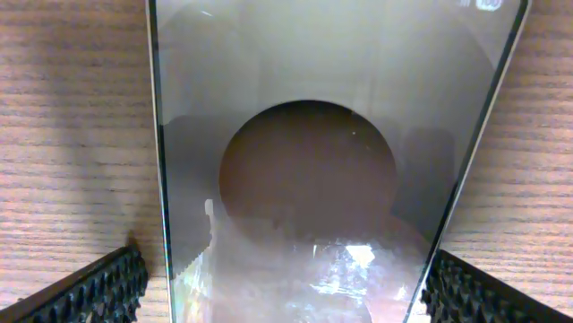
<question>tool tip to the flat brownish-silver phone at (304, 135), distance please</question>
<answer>Roughly 45mm.</answer>
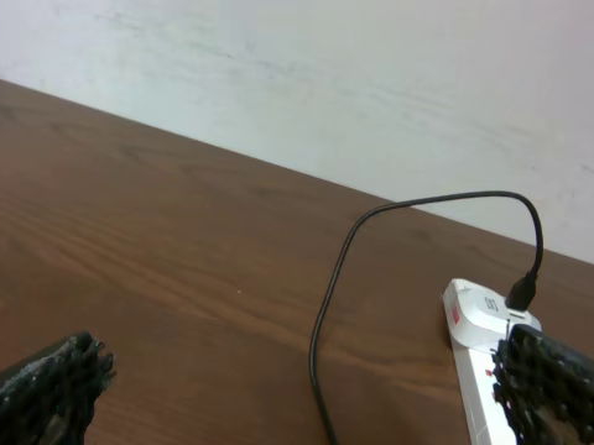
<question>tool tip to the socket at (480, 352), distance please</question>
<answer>Roughly 291mm.</answer>
